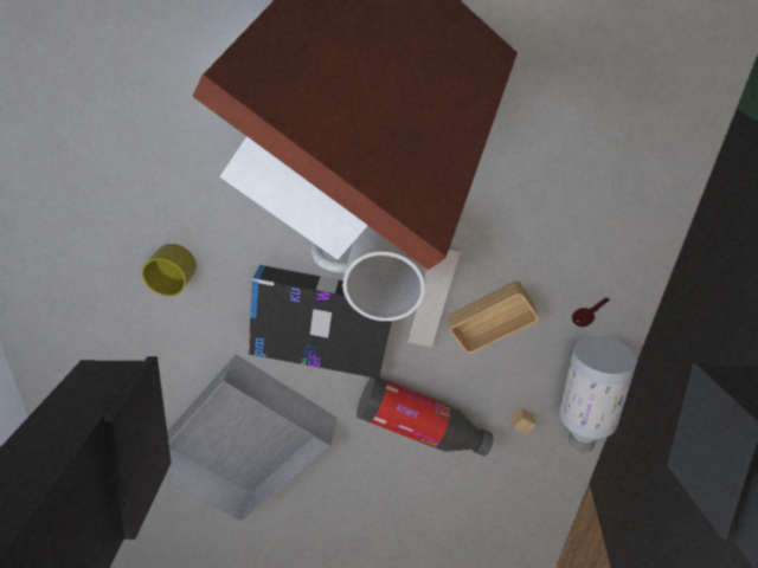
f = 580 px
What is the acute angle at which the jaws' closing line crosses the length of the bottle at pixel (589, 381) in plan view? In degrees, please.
88 degrees
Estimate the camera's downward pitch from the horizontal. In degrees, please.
57 degrees
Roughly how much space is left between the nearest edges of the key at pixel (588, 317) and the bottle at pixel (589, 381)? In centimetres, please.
1.4 centimetres
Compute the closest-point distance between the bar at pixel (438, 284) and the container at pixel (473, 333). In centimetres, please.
1.1 centimetres
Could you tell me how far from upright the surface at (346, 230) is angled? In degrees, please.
90 degrees
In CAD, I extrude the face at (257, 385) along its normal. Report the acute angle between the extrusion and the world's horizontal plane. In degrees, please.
0 degrees
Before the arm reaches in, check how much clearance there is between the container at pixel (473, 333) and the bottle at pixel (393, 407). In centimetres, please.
8.6 centimetres
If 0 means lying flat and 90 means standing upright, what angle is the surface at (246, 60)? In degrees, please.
68 degrees
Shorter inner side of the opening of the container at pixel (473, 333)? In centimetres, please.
3.8 centimetres
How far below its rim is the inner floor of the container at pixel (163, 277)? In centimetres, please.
3.1 centimetres
